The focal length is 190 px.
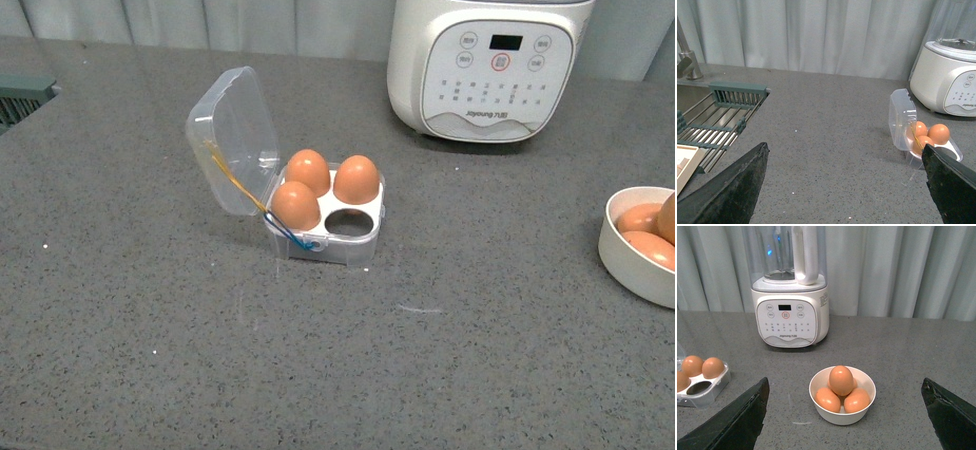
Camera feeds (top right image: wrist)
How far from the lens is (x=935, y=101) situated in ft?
1.70

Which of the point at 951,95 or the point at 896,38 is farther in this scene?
the point at 896,38

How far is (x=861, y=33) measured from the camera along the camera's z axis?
654mm

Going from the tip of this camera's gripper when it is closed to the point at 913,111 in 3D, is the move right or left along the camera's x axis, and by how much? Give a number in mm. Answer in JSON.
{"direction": "right", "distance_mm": 134}

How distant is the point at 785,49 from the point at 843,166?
0.54m

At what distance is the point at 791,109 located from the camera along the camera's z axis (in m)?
0.53

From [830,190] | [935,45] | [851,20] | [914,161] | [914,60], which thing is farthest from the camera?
[914,60]

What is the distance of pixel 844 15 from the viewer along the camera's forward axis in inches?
24.94

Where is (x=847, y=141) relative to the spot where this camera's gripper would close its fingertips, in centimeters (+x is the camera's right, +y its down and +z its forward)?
(3.8, 4.1, 32.2)

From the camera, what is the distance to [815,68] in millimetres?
752

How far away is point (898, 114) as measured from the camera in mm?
324

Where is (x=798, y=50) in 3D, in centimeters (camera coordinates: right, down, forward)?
(-10.7, -25.2, 72.3)

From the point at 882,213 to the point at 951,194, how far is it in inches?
9.59

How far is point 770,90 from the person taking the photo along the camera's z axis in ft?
2.04

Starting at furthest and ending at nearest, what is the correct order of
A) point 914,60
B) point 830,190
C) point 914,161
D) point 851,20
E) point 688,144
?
point 914,60
point 851,20
point 688,144
point 914,161
point 830,190

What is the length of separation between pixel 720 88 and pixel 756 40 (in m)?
0.24

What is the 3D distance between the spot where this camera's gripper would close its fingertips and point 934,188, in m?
0.05

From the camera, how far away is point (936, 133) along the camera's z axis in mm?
382

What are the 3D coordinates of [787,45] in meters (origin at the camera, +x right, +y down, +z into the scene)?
(-0.150, -0.270, 0.717)

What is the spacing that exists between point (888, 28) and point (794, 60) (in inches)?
14.65

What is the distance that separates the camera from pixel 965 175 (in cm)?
7.3

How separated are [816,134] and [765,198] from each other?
180 millimetres

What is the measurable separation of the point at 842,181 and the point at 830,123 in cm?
17.7

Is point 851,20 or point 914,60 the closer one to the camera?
point 851,20

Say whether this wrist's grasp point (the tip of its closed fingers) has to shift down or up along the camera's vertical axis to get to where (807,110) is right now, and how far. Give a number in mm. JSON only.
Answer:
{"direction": "up", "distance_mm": 31}

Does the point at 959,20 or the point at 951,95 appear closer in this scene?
the point at 951,95

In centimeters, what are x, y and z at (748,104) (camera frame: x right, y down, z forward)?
(-27.1, -3.7, 64.5)
